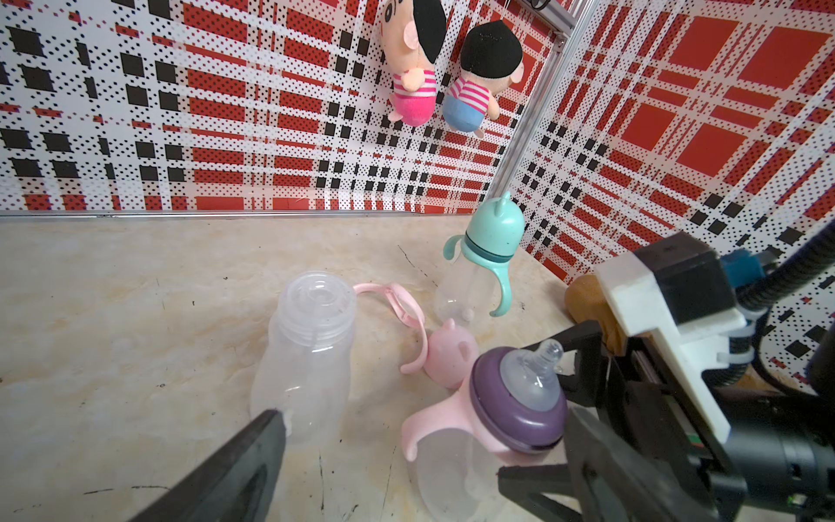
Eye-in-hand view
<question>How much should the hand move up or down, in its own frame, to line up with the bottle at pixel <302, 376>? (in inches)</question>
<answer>3.0 inches down.</answer>
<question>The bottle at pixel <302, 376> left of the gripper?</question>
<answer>Yep.</answer>
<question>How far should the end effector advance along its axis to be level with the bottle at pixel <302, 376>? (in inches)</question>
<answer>3.5 inches.</answer>
